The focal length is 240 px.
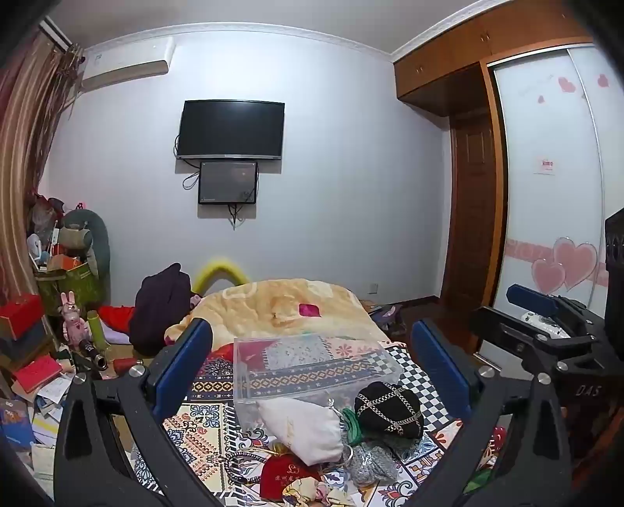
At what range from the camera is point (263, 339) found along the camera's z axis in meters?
0.430

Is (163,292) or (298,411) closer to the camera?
(298,411)

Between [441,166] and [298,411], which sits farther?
[441,166]

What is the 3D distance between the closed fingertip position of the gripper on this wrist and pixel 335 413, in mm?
223

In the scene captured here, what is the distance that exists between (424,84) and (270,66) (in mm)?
1270

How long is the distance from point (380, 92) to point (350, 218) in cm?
125.1

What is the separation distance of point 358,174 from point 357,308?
1.237 meters

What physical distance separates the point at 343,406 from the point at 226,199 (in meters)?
1.488

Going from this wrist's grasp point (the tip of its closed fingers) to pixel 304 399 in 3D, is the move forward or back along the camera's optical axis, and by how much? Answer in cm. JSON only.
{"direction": "forward", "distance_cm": 15.1}

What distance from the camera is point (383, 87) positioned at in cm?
179.6

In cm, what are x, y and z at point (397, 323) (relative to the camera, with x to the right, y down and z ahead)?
(66.1, 56.5, 174.6)

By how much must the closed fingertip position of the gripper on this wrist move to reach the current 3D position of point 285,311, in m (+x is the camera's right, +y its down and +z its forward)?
(-0.108, 0.195, 0.779)

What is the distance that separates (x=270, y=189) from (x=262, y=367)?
4.668 feet

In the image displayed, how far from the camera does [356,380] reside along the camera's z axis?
1.332 ft

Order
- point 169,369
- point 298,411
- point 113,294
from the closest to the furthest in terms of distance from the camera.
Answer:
point 169,369 → point 298,411 → point 113,294

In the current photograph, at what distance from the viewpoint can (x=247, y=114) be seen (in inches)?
56.61

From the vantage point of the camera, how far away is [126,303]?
142.2 centimetres

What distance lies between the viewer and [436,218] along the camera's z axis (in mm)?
2240

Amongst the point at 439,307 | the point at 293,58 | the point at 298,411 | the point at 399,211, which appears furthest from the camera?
the point at 439,307

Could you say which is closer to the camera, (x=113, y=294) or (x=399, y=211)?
(x=113, y=294)

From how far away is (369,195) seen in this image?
1935 millimetres

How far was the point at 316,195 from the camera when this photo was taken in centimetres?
178.7

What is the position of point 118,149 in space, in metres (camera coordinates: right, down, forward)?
(-1.435, -0.759, 1.210)

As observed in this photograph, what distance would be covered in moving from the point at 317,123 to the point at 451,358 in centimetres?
191.0

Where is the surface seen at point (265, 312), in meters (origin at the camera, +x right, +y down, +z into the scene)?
(-0.185, 0.236, 0.906)

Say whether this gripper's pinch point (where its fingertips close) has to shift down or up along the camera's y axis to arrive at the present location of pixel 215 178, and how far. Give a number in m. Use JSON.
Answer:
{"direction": "up", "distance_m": 0.528}

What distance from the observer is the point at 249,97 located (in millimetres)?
1473
